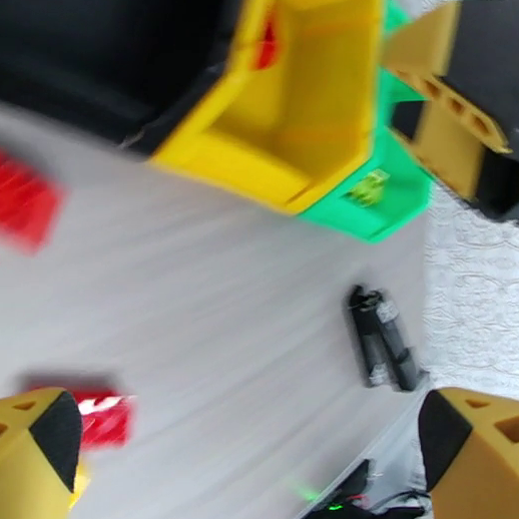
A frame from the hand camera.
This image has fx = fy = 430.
In the image, the sideways direction away from the black bin at 93,15 for the gripper is right.
To place the red lego at 1,195 at the black bin at 93,15, the robot would have to move it horizontally to the right in the image.
The answer for where the red lego at 1,195 is vertically in the image relative to the black bin at 93,15 is down.
